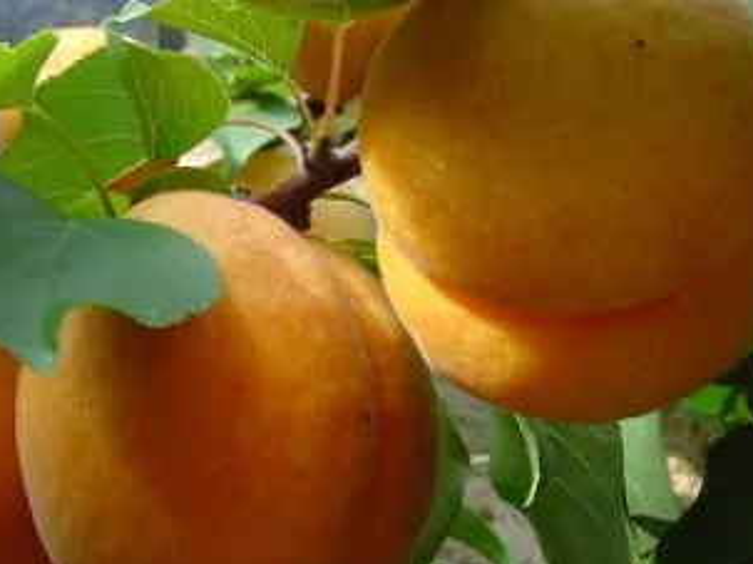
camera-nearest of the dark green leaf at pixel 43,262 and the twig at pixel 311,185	The dark green leaf
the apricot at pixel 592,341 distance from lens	0.273 m
